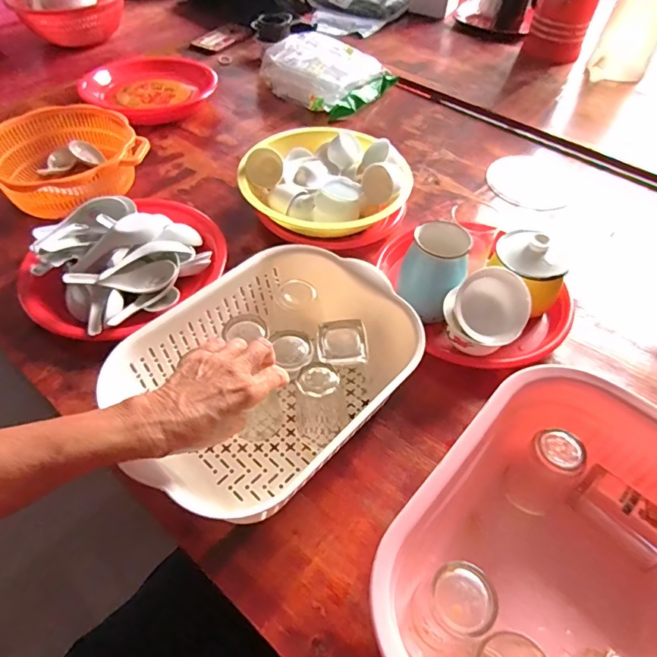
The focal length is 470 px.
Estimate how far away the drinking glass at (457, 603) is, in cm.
36.5
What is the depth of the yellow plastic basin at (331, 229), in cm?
71.6
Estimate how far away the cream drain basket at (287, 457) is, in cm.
48.6
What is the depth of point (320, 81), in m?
0.94
